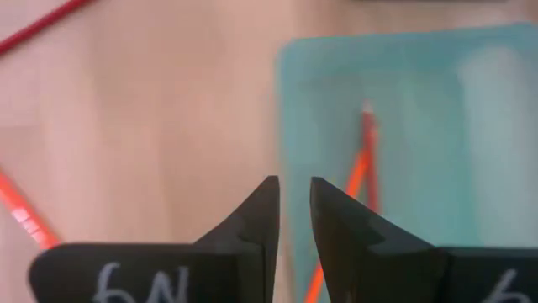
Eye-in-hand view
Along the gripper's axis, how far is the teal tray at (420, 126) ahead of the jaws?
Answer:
That'd be 14.4 cm.
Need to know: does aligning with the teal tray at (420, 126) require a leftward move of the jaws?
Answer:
No.
